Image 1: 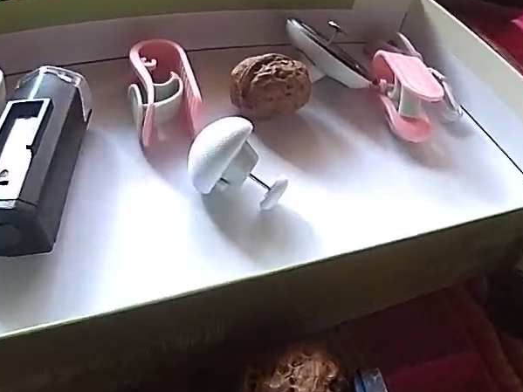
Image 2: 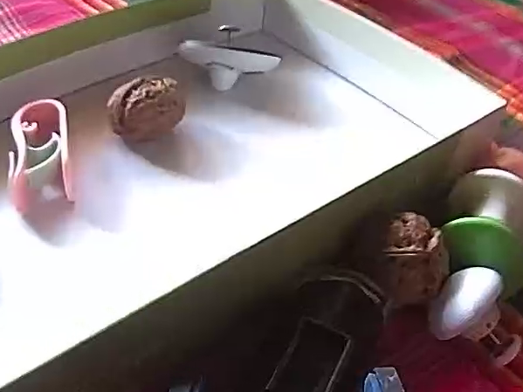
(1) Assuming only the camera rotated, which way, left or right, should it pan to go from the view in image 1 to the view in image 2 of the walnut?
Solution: Right
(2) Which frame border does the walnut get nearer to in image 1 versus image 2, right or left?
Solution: Right
